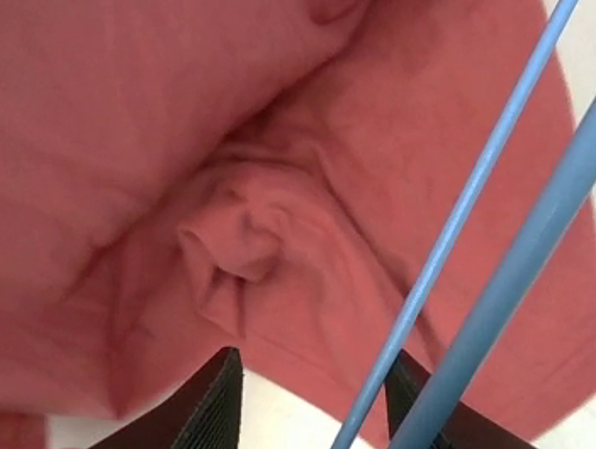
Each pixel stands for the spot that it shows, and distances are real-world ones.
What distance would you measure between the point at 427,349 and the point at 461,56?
0.568 feet

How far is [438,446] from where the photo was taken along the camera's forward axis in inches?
3.67

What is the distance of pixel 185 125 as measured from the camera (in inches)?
12.54

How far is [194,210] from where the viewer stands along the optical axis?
363 mm

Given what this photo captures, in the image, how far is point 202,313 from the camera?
377mm

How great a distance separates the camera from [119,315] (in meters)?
0.39

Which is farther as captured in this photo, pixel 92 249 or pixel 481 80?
pixel 481 80

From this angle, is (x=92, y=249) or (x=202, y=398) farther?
(x=92, y=249)

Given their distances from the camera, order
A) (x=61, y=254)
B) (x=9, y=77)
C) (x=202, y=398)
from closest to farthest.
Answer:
1. (x=202, y=398)
2. (x=9, y=77)
3. (x=61, y=254)

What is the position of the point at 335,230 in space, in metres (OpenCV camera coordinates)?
(0.019, 0.003, 0.338)

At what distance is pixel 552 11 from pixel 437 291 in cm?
19.1

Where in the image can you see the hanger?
[562,181]

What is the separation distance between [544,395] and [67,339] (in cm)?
24.6

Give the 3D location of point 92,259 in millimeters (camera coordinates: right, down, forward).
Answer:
(-108, 19, 355)

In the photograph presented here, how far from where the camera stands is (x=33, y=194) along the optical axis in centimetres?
26.0

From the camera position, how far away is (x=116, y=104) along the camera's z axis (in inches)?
10.59

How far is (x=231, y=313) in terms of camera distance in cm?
37.8

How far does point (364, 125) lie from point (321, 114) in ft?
0.09
